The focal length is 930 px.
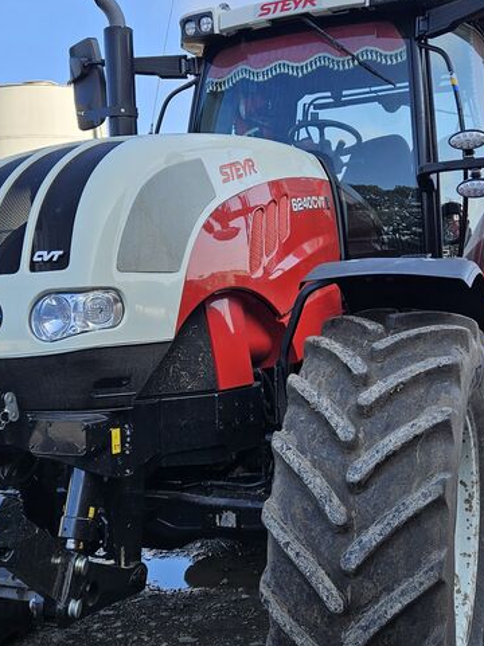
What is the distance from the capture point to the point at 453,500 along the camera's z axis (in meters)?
2.32

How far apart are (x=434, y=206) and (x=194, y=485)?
150 cm

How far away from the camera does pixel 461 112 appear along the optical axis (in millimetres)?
3854

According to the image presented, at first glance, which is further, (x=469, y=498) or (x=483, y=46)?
(x=483, y=46)

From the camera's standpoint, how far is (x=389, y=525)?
2185 millimetres

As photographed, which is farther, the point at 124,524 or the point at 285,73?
the point at 285,73

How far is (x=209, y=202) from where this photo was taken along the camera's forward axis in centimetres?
283

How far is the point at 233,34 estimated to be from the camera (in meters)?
3.93

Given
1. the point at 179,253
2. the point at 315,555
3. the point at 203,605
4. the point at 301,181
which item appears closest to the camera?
the point at 315,555

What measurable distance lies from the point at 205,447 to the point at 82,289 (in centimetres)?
67

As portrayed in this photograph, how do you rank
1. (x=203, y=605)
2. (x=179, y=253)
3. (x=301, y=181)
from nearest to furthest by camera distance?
(x=179, y=253)
(x=301, y=181)
(x=203, y=605)

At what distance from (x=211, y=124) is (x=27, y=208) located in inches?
58.4

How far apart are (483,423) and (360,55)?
5.30 ft

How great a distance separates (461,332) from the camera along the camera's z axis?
2626 millimetres

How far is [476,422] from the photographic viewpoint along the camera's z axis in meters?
2.83

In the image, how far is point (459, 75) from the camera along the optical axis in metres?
3.88

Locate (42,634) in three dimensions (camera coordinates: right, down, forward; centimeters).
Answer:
(-78, 122, 364)

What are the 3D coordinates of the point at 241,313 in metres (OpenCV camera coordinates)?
(0.00, -0.03, 2.98)

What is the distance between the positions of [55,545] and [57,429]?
321 mm

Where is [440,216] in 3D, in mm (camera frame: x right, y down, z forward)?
(794, -425, 3702)

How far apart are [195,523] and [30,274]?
948mm

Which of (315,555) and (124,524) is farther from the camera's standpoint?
(124,524)

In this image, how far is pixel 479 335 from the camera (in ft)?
9.19
